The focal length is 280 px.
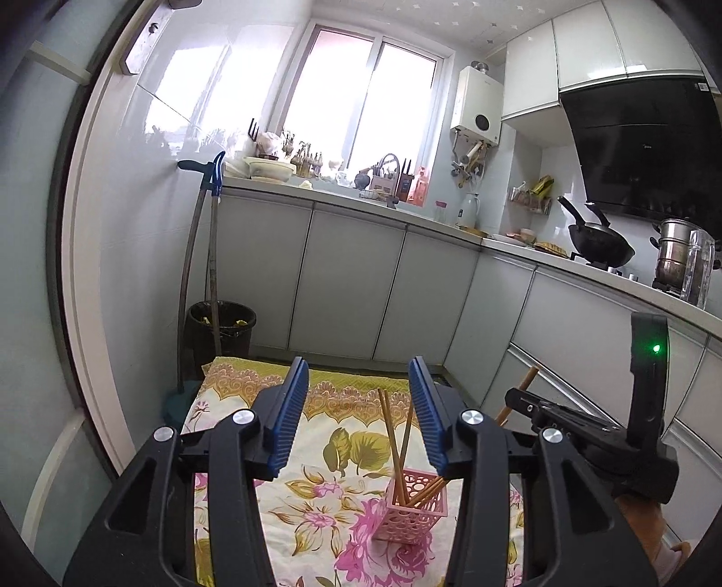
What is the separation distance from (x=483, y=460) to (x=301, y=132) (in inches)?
74.19

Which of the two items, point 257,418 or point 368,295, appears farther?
point 368,295

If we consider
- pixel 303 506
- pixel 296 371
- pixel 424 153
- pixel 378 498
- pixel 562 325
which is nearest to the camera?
pixel 296 371

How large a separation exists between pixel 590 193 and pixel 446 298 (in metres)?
0.971

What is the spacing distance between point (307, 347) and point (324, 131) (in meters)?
1.339

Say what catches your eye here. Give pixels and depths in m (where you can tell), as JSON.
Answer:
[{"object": "floral cloth", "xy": [316, 456], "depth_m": 0.417}, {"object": "wok", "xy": [596, 246], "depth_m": 0.776}, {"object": "pink perforated basket", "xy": [413, 506]}, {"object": "black bin", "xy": [225, 323]}]

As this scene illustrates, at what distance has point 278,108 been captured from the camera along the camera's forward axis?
143.1cm

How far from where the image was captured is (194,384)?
774 millimetres

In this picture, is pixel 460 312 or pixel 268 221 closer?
pixel 268 221

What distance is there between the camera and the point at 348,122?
158.1 cm

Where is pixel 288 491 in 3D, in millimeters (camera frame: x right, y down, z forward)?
(-109, 292, 330)

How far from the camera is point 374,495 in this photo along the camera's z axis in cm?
36.1

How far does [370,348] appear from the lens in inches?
50.77

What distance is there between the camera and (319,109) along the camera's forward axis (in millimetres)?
1522

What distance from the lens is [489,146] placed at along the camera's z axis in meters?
1.570

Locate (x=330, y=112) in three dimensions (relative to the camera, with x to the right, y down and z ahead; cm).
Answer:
(-20.6, -120.5, 153.9)

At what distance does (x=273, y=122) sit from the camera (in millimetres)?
1456

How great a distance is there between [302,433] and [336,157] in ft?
5.207
